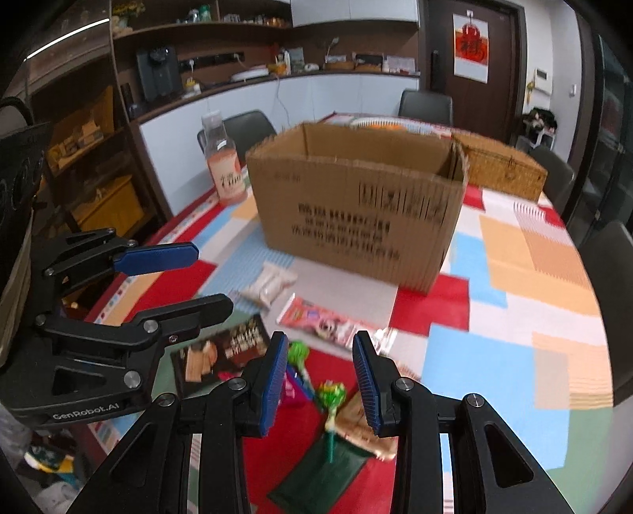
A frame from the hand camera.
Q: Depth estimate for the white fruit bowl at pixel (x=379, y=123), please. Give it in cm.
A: about 64.6 cm
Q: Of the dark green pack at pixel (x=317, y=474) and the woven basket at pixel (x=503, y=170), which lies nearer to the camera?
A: the dark green pack
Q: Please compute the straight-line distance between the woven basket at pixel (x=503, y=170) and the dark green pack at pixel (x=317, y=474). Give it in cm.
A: about 64.2 cm
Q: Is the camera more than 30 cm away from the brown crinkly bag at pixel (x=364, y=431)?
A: no
